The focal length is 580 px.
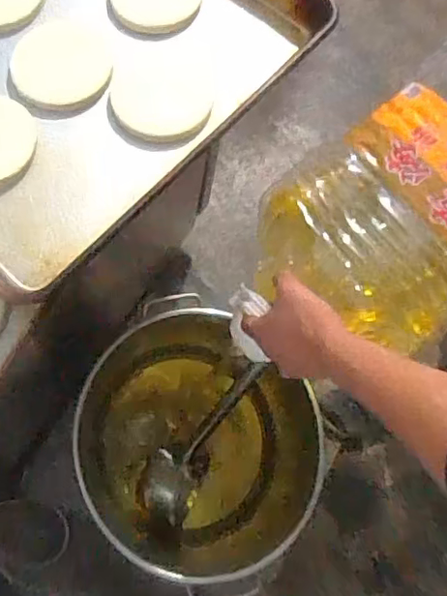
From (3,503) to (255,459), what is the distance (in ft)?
1.63

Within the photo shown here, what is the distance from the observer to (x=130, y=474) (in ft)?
3.83

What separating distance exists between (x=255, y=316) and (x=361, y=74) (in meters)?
1.04

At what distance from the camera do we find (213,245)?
136.7 cm

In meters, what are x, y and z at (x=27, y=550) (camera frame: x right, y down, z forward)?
(-0.371, 0.447, 1.153)

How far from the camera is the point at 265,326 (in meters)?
0.66

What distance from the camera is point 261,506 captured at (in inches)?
48.61

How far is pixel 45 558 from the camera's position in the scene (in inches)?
45.87

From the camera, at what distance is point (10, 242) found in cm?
46.7

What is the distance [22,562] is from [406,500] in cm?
75.6

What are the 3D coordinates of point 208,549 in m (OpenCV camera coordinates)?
(-0.039, 0.434, 1.177)

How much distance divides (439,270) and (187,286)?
774 mm

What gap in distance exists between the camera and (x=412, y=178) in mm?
614

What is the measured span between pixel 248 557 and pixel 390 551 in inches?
12.13

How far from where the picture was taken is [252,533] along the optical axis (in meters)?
1.21

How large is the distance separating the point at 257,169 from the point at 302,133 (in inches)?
6.19

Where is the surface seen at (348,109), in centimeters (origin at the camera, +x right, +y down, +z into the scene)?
(31.5, -49.1, 145.7)

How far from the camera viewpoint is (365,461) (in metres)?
1.30
